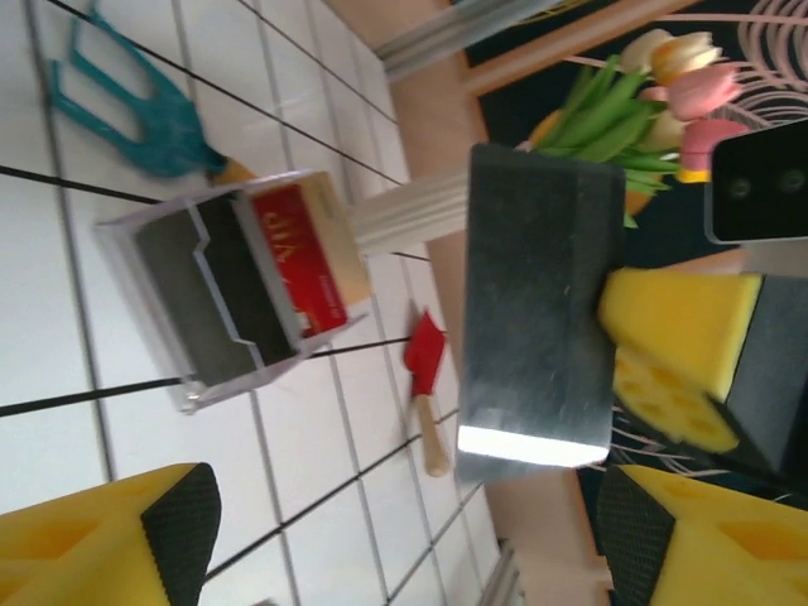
Depth from the camera, the black card as reference: is the red trowel closer or farther? Format: JSON -> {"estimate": "farther"}
hey, quick one: which side does the black card need to scoot toward to be centred horizontally in the picture? Format: JSON -> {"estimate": "left"}
